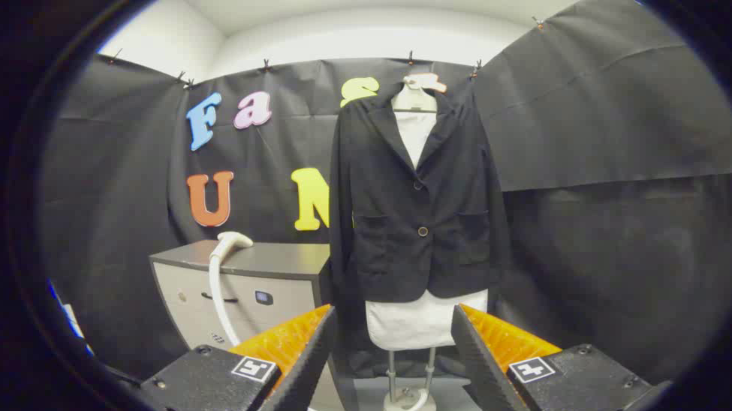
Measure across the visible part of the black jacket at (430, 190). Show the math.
Real size ~ 44.5 cm
Endpoints: (329, 196), (499, 187)
Apparent size = sqrt((499 - 329)**2 + (196 - 187)**2) = 170 px
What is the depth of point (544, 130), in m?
0.67
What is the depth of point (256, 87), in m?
0.93
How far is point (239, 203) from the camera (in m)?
0.96
